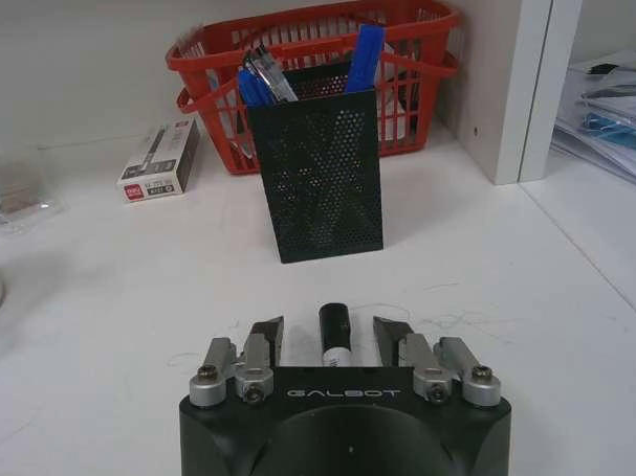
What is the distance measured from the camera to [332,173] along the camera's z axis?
0.768 ft

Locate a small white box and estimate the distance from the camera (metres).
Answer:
(159,158), 0.380 metres

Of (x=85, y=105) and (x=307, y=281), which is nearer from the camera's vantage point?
(x=307, y=281)

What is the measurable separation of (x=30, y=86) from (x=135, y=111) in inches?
4.57

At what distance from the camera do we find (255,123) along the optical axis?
212 mm

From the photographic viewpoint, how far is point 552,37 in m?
0.253

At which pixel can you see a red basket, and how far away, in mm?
(419, 45), 310 mm

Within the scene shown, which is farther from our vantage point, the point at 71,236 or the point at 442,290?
the point at 71,236

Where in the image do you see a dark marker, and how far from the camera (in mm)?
(335, 334), 199 mm

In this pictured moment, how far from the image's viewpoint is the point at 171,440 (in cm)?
18.1

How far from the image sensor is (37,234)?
33.8 centimetres

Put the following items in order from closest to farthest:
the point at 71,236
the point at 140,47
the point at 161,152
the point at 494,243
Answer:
the point at 494,243 < the point at 71,236 < the point at 161,152 < the point at 140,47

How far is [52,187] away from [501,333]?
1.380 feet

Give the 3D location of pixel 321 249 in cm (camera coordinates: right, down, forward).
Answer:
(0.2, 0.7, 26.5)

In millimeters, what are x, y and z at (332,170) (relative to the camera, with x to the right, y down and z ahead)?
(9, -39, 233)

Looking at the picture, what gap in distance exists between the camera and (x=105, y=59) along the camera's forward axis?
0.447 m

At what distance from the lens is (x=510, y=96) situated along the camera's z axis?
275 millimetres

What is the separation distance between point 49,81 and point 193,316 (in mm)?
390

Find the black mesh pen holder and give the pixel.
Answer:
[325, 166]

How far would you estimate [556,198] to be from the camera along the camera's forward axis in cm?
29.2

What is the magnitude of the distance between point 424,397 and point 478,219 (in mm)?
190
